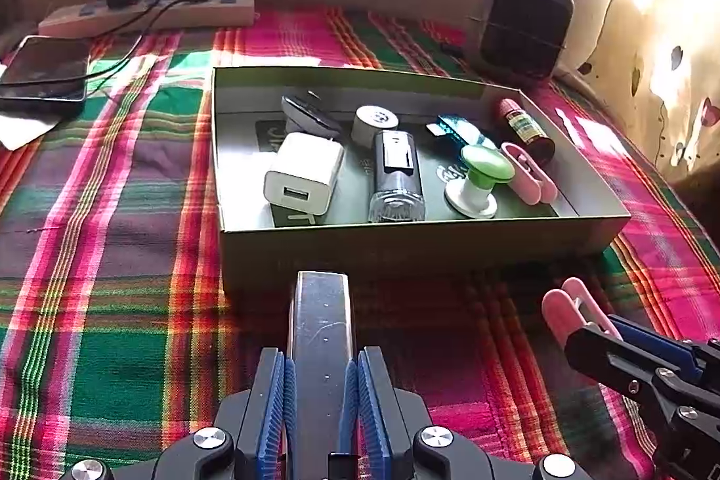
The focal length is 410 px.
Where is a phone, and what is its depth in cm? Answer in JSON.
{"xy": [39, 56], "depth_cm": 26.2}
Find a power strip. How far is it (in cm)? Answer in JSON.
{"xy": [224, 9], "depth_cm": 37.6}
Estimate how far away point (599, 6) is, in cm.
44.5
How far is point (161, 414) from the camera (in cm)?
13.0
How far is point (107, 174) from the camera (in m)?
0.21
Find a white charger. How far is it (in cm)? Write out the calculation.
Pixel: (301, 178)
Endpoints: (273, 165), (336, 181)
Size in the image = √((336 − 273)² + (181 − 165)²) = 65 px
Actual size ≈ 3.1 cm
Distance from the camera = focal length × actual size / size in the image = 410 × 3.1 / 65 = 19.6 cm
